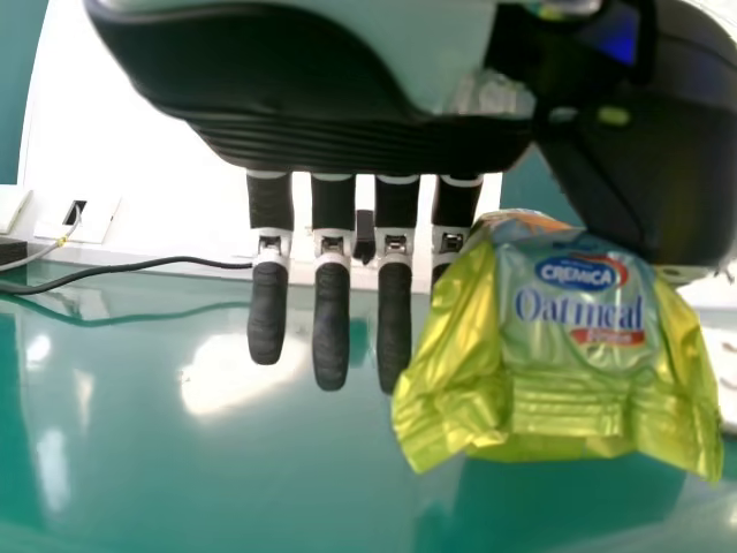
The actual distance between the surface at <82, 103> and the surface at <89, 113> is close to 2.2 centimeters.
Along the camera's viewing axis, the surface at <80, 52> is 54.7 centimeters out.
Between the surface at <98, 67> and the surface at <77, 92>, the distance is 4.9 centimeters.
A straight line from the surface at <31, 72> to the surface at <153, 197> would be 32.4 centimeters long.
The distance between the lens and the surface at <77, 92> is 55.4 centimeters.
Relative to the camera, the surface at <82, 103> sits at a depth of 55.6 centimeters.
